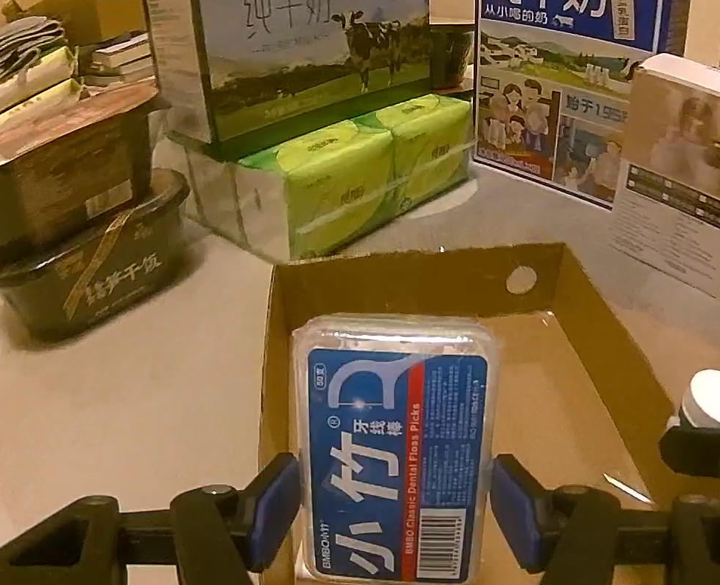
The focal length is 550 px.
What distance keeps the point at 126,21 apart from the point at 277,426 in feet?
3.693

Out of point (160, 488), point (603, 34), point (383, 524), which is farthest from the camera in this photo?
point (603, 34)

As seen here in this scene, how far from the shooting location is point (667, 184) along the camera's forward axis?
0.419 m

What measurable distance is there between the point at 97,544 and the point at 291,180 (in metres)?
0.380

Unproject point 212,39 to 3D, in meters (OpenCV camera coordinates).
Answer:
(-0.120, -0.203, 0.398)

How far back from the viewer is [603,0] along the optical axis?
447mm

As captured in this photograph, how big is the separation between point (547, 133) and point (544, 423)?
37.2 centimetres

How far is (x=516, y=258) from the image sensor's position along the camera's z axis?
1.268 ft

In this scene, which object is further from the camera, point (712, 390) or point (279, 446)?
point (279, 446)

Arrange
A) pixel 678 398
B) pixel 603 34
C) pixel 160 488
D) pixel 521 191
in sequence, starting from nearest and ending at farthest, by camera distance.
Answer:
pixel 160 488, pixel 678 398, pixel 603 34, pixel 521 191

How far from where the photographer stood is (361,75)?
1.708 ft

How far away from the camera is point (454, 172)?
1.928 feet

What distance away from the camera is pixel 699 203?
15.78 inches

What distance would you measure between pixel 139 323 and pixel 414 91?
37.6 centimetres

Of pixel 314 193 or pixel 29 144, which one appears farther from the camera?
pixel 314 193

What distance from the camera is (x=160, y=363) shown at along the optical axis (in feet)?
1.307

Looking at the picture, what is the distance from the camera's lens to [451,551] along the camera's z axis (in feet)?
0.469

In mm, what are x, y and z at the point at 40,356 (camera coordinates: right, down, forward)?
(-274, 50, 412)

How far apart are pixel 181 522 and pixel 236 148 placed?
0.418 metres

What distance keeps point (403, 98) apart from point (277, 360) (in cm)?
36.1

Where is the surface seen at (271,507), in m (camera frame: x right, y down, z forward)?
(-0.020, 0.046, 0.110)

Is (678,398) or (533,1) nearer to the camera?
(678,398)

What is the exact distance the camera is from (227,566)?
7.3 cm
